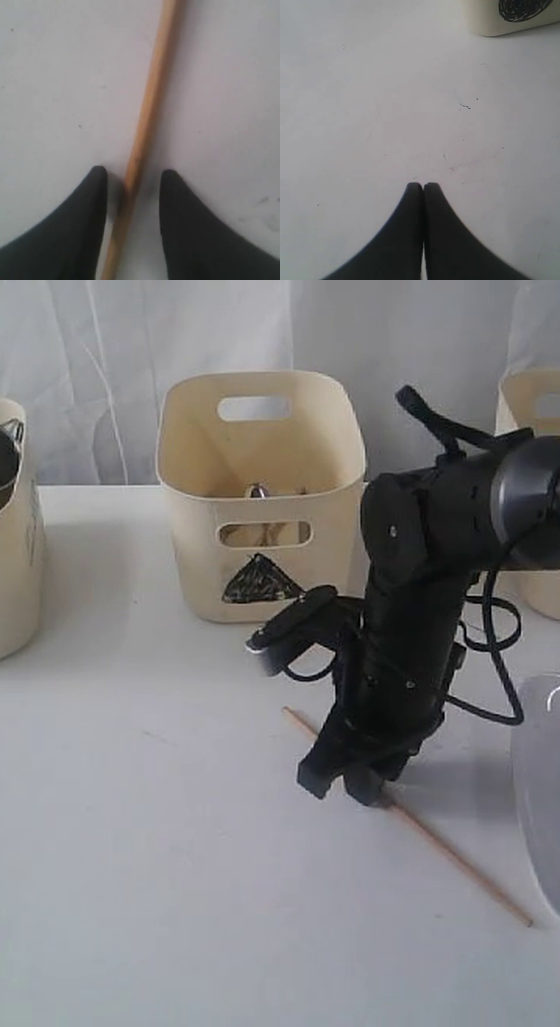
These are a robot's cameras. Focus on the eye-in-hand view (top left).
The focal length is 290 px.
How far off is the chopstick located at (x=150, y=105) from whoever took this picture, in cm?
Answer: Depth: 11.7 centimetres.
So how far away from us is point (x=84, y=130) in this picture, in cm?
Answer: It's 12.1 centimetres away.
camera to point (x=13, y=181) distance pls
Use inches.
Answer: I'd say 5.0 inches.
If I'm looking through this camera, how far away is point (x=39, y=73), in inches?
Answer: Approximately 4.5 inches.
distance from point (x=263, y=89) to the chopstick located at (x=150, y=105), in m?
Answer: 0.045 metres
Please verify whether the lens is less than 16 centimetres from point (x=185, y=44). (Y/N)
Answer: Y
